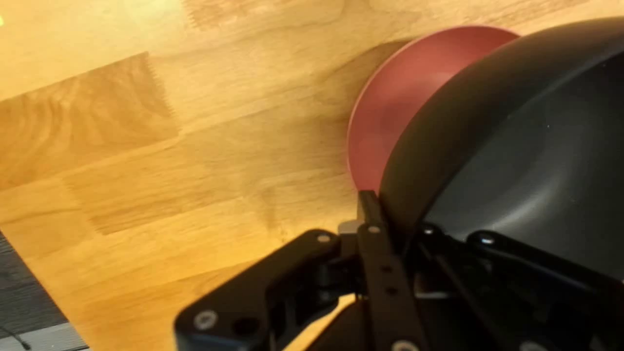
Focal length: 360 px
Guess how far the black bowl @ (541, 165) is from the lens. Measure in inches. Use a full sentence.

Measured from the camera, the black bowl @ (541, 165) is 7.8 in away.

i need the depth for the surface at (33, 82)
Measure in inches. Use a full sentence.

The z-distance from the camera to the surface at (33, 82) is 12.6 in.

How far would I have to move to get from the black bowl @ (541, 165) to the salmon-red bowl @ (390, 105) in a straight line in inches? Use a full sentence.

In the real scene, the black bowl @ (541, 165) and the salmon-red bowl @ (390, 105) are separated by 5.9 in, point to point.

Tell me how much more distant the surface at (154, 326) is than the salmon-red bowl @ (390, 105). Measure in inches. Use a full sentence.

The camera's distance to the surface at (154, 326) is greater than its distance to the salmon-red bowl @ (390, 105) by 4.3 in.

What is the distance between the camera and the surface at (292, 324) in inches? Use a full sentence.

The distance from the camera to the surface at (292, 324) is 4.3 in.

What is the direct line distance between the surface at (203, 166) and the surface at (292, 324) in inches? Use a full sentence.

The distance of the surface at (203, 166) from the surface at (292, 324) is about 10.6 in.

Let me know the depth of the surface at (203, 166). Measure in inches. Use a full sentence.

Relative to the camera, the surface at (203, 166) sits at a depth of 13.9 in.

